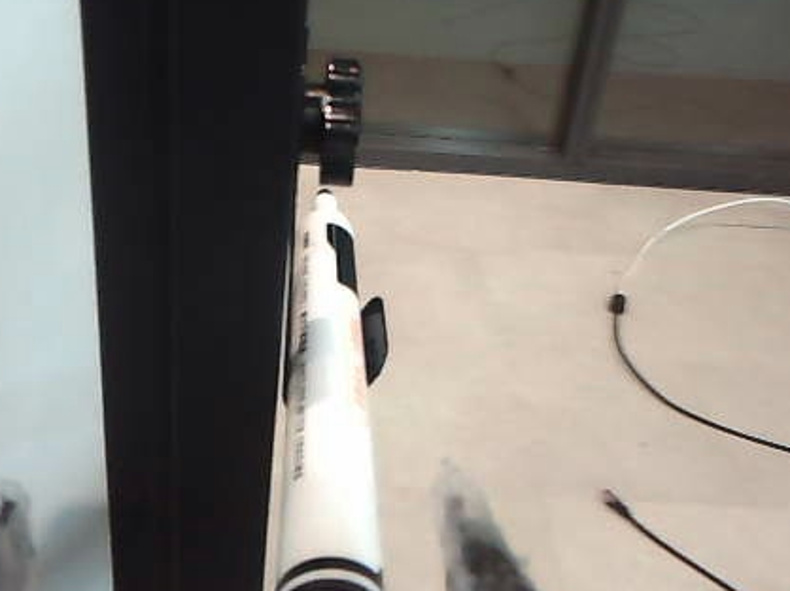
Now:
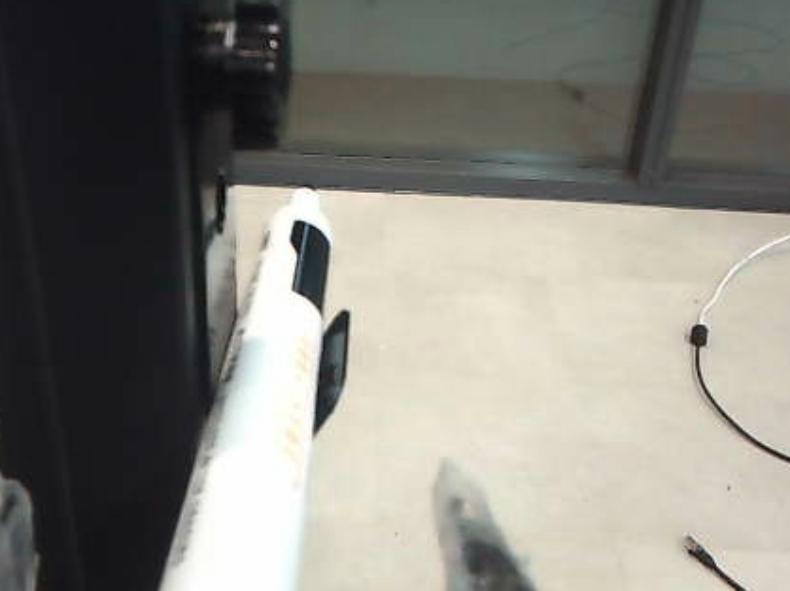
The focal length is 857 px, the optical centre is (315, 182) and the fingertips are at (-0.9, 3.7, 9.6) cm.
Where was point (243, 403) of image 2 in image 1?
[322, 368]
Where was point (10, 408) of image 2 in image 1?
[127, 368]
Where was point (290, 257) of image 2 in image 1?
[330, 254]
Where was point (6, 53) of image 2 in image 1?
[175, 121]
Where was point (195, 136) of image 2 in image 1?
[295, 178]
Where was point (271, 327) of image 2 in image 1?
[327, 310]
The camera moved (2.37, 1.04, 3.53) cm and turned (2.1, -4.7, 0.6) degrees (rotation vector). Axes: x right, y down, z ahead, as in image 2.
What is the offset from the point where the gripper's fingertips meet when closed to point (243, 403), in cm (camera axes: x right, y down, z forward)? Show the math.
In image 1: (322, 368)
Lens distortion: small
Without the rotation = (322, 368) rotated by (-2.1, 4.7, -0.6) degrees = (395, 402)
Shift in x = 395 − 243 = 152 px
Pixels from centre = 395 − 315 = 80 px
Depth = (focal length × move right − pixels from centre × move ahead) ÷ shift = (857 × 2.37 − 80 × 3.53) ÷ 152 = (2031.09 − 282.4) ÷ 152 = 1748.69 ÷ 152 = 11.5 cm
Right of the camera = (x − centre x) × depth ÷ focal length = (243 − 315) × 11.5 ÷ 857 = -1.0 cm
Down from the camera = (y − centre y) × depth ÷ focal length = (403 − 182) × 11.5 ÷ 857 = 3.0 cm
Offset = (right, down, depth) − fingertips = (-1.0, 3.0, 11.5) − (-0.9, 3.7, 9.6) = (-0.1, -0.7, 1.9) cm
If I closed now, would that point be between the fingertips? no
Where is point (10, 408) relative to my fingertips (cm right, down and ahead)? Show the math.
In image 1: (127, 368)
Lens distortion: small
Without the rotation = (127, 368) rotated by (-2.1, 4.7, -0.6) degrees = (200, 400)
Shift in x = 200 − 10 = 190 px
Pixels from centre = 200 − 315 = -115 px
Depth = (focal length × move right − pixels from centre × move ahead) ÷ shift = (857 × 2.37 − (-115) × 3.53) ÷ 190 = (2031.09 − (-405.95)) ÷ 190 = 2437.04 ÷ 190 = 12.8 cm
Right of the camera = (x − centre x) × depth ÷ focal length = (10 − 315) × 12.8 ÷ 857 = -4.6 cm
Down from the camera = (y − centre y) × depth ÷ focal length = (408 − 182) × 12.8 ÷ 857 = 3.4 cm
Offset = (right, down, depth) − fingertips = (-4.6, 3.4, 12.8) − (-0.9, 3.7, 9.6) = (-3.7, -0.3, 3.2) cm
If I closed now, would that point be between the fingertips? no
